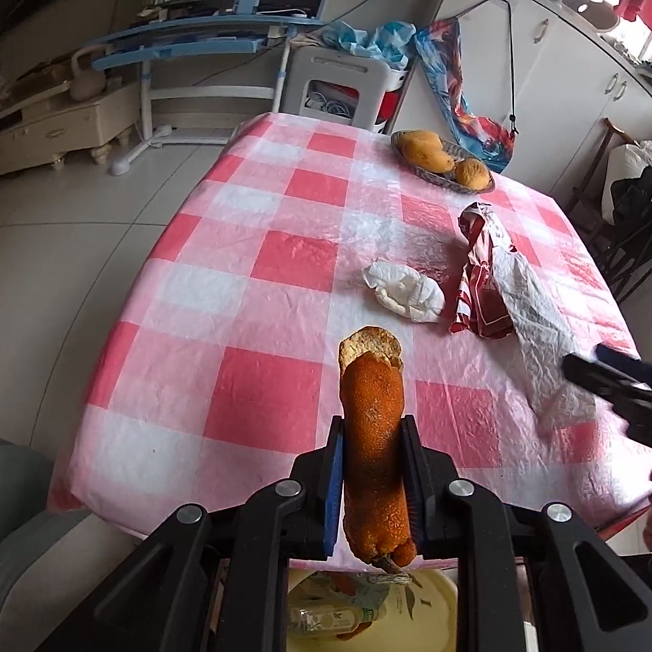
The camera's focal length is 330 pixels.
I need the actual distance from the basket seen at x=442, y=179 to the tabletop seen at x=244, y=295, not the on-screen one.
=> 283 mm
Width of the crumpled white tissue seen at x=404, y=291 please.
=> 35 mm
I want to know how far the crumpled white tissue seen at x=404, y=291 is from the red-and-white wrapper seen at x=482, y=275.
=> 79 mm
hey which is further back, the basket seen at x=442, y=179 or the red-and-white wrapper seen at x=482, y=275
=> The basket
